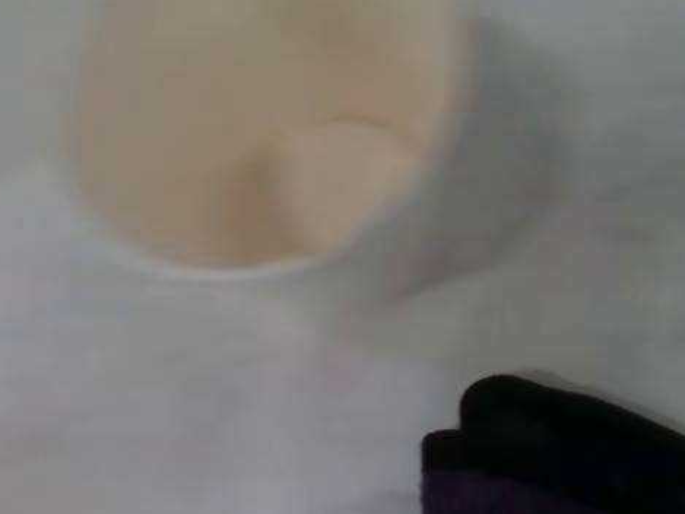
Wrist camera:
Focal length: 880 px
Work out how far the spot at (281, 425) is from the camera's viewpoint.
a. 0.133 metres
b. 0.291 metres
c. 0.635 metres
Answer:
b.
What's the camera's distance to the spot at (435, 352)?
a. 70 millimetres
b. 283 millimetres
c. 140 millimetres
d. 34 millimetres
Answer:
b.
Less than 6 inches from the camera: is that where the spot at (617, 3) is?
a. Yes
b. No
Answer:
b.
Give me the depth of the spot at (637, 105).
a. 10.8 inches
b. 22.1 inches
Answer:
a.
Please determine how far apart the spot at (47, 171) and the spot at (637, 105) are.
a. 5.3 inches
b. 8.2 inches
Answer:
b.
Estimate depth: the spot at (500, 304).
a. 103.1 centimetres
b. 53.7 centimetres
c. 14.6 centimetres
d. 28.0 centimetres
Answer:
d.
